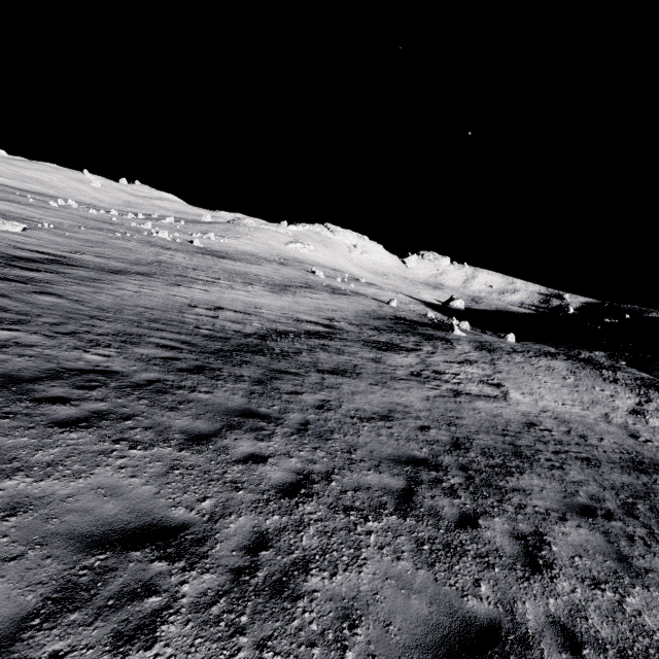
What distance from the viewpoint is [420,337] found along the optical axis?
27.9m

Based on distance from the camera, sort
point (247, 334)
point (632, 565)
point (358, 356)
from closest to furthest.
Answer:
point (632, 565) < point (247, 334) < point (358, 356)

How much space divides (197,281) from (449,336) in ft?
76.0

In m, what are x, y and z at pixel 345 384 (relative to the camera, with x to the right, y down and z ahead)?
(0.61, 2.10, 12.55)

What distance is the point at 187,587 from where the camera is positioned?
11.7 ft

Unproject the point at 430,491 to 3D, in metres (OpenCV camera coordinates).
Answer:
(2.08, 3.33, 6.77)

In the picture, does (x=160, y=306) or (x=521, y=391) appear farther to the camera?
(x=521, y=391)

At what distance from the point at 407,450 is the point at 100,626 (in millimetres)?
6777

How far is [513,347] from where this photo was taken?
30.9 metres

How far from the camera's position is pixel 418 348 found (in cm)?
2431

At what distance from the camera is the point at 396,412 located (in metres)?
11.1

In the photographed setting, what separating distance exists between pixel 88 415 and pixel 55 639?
422 cm

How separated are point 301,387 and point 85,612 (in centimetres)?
805

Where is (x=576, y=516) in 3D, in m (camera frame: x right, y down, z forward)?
(5.44, 4.12, 7.27)

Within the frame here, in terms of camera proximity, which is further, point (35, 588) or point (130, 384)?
point (130, 384)

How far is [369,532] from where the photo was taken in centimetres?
512

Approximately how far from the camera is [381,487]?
645cm

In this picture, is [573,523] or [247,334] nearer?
[573,523]

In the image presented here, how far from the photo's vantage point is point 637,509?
841cm

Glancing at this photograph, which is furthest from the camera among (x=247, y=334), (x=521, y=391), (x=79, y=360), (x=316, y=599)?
(x=521, y=391)

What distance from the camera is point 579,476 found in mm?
9609

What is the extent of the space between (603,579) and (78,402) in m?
10.0

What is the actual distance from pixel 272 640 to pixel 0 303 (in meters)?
14.1
